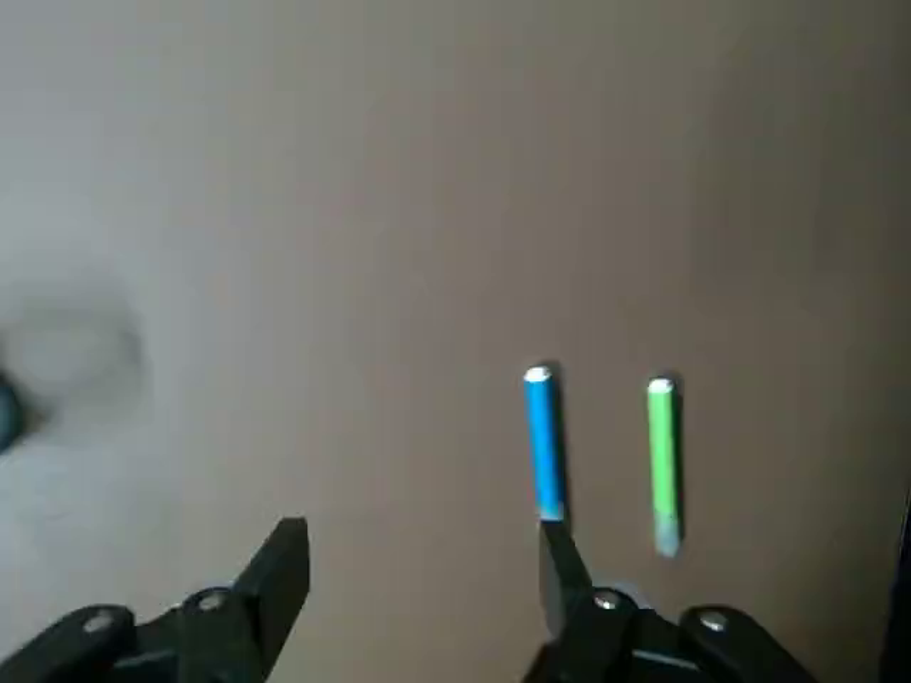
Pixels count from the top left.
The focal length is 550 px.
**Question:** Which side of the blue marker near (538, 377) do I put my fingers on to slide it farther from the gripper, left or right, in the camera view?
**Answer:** left

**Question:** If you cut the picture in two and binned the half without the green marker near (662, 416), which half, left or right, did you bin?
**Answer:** left

